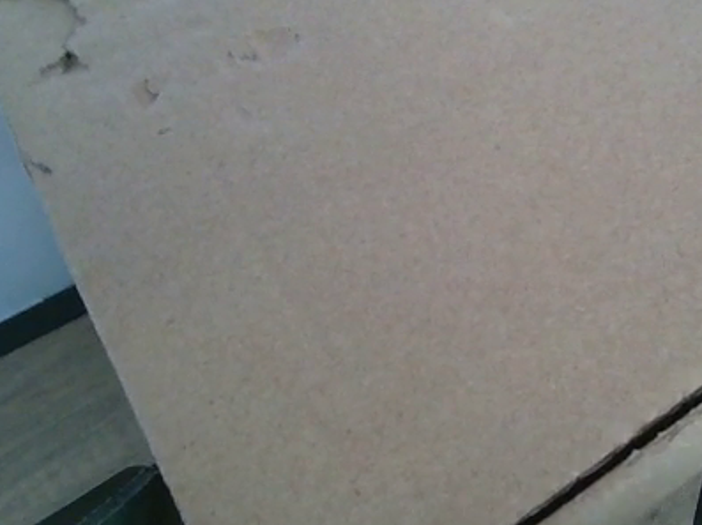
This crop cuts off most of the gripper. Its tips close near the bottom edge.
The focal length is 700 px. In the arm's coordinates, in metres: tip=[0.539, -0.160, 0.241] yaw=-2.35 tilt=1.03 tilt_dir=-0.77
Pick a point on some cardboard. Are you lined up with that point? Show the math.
Cardboard: pixel (453, 149)
Where the gripper would land, going straight down: (439, 505)
Offset right in the picture ≈ 0.002 m
Offset up in the picture ≈ 0.038 m
Picture right, in the arm's axes = (cos(yaw), sin(yaw)) = (cos(-2.35), sin(-2.35)) = (-0.703, -0.711)
Picture up, in the arm's axes = (-sin(yaw), cos(yaw)) = (0.711, -0.703)
Move = offset right × picture right + offset up × picture up = 0.002 × (-0.703, -0.711) + 0.038 × (0.711, -0.703) = (0.026, -0.028) m
Target = tip + move = (0.539, -0.160) + (0.026, -0.028) = (0.565, -0.188) m
Length of the move = √(0.026² + (-0.028)²) = 0.038 m
Lined up (within 0.02 m)? 0.038 ≥ 0.02, so no
